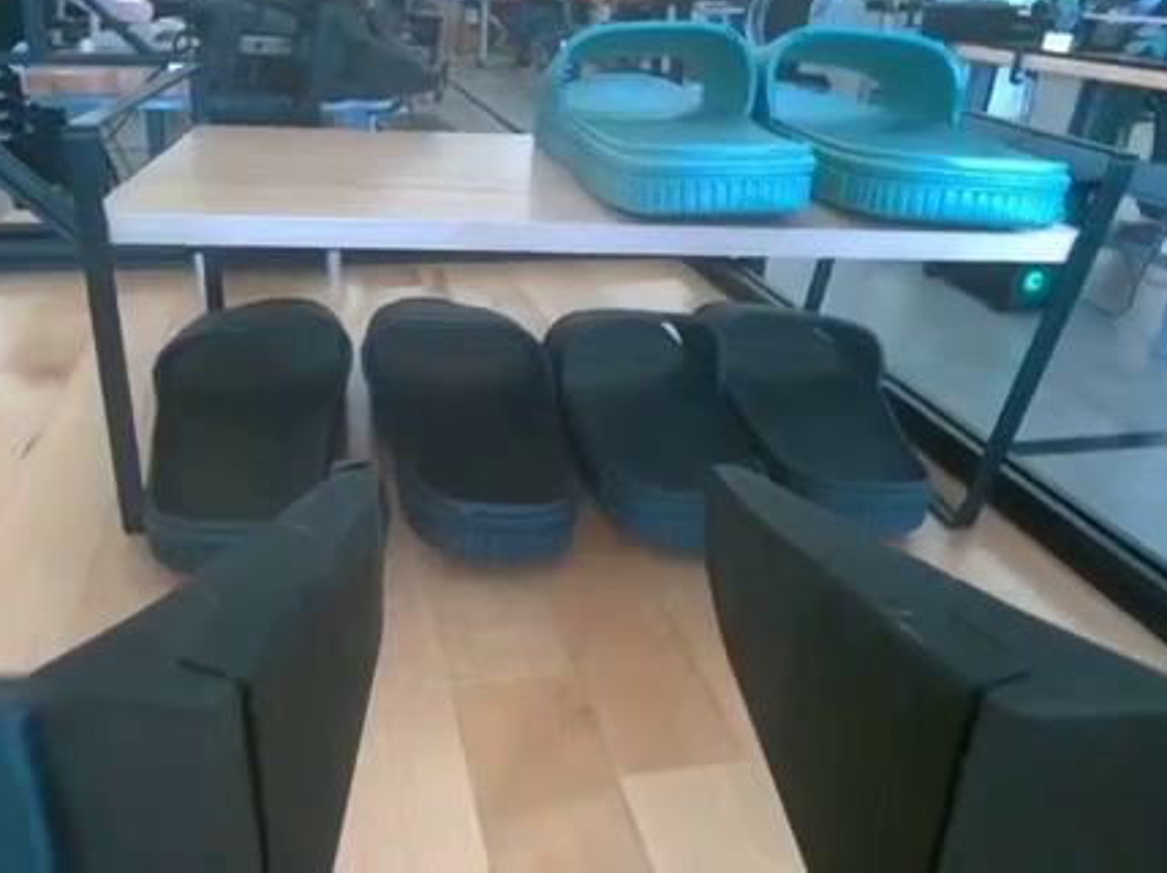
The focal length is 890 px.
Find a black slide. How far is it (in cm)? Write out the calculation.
Position in the image: (251, 373)
Endpoints: (153, 430), (343, 440)
Apparent span = √((343 - 153)² + (440 - 430)²) = 190 px
Physical span ≈ 9.0 cm
Distance from the camera = focal length × physical span / apparent span = 890 × 9.0 / 190 = 42.2 cm
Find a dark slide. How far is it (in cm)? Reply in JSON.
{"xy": [455, 368], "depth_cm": 51.1}
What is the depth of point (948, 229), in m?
0.359
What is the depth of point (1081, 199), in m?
0.362
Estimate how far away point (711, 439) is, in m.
0.448
